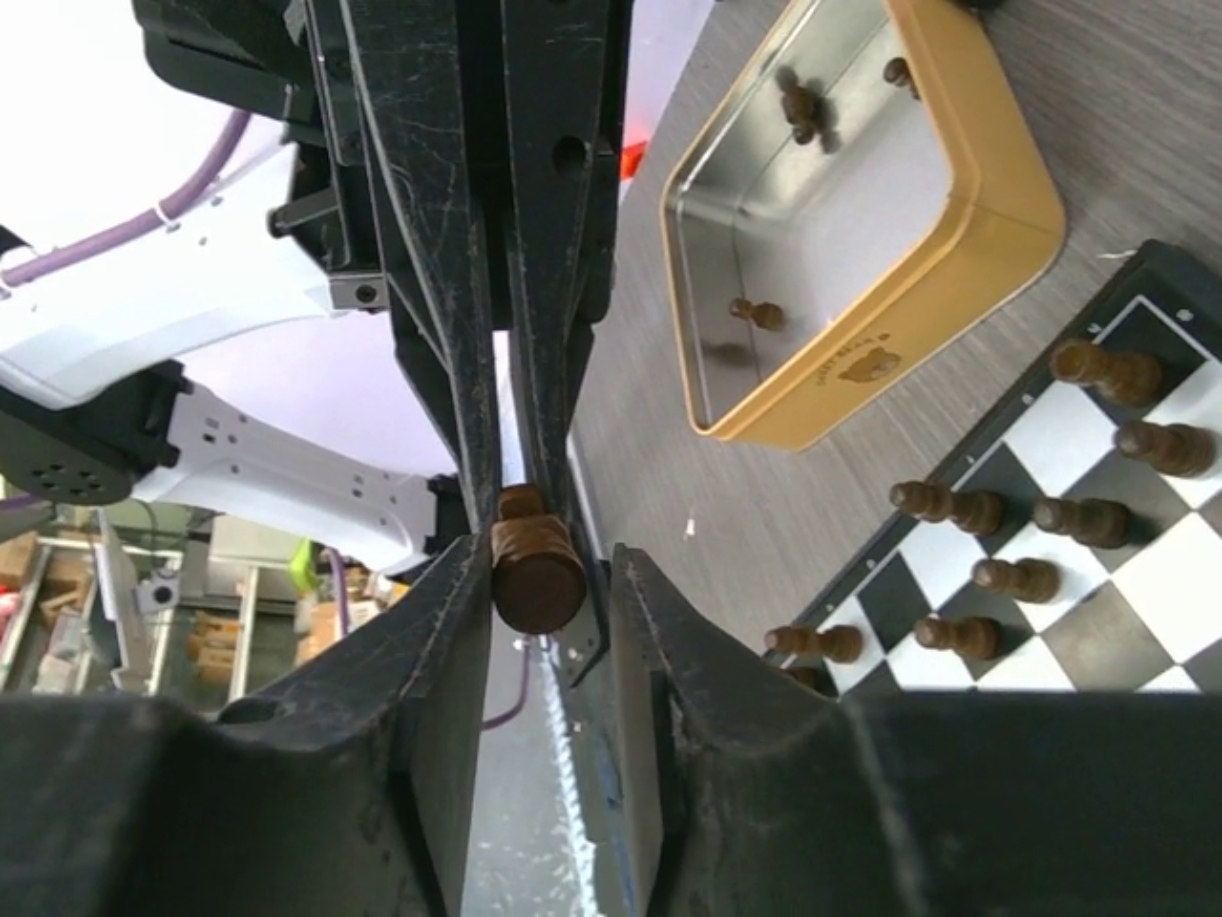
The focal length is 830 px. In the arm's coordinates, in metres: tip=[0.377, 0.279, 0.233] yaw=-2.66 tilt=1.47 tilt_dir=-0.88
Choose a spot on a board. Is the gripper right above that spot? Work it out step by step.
Board: at (1221, 610)
Going straight down, the gripper lands at: (548, 553)
Offset right in the picture ≈ 0.006 m
Offset up in the picture ≈ 0.012 m (as if seen from straight overhead; perspective puts the point's pixel below the landing spot)
Picture right, in the arm's axes = (cos(yaw), sin(yaw)) = (cos(-2.66), sin(-2.66)) = (-0.886, -0.463)
Picture up, in the arm's axes = (-sin(yaw), cos(yaw)) = (0.463, -0.886)
Move = offset right × picture right + offset up × picture up = 0.006 × (-0.886, -0.463) + 0.012 × (0.463, -0.886) = (0.000, -0.013) m
Goal = tip + move = (0.377, 0.279) + (0.000, -0.013) = (0.377, 0.266) m
Distance to move = √(0.000² + (-0.013)²) = 0.013 m
Lined up (within 0.02 m)? 0.013 < 0.02, so yes
